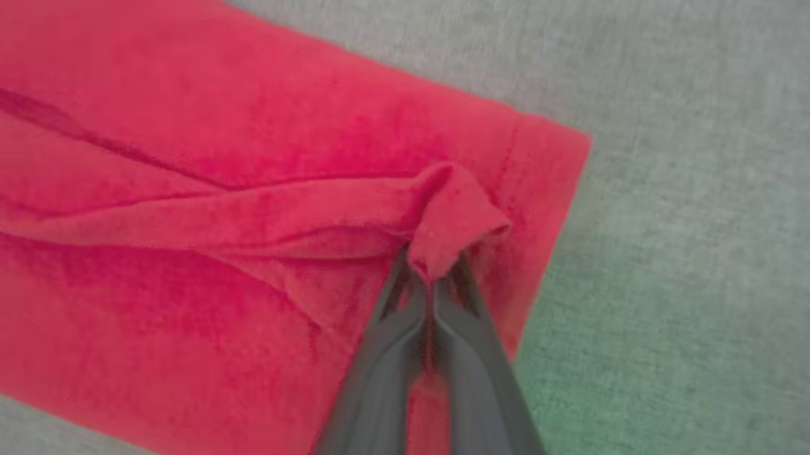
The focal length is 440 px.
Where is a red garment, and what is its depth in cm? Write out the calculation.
Location: (156, 176)
Opposite edges: (78, 422), (232, 7)
Size in the image = sqrt((232 - 78)^2 + (422 - 7)^2) = 443 px
Actual size: about 13.0 cm
Distance = focal length * actual size / size in the image = 440 * 13.0 / 443 = 12.9 cm
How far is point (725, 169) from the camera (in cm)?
12.3
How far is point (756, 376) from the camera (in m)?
0.110
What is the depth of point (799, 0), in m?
0.133
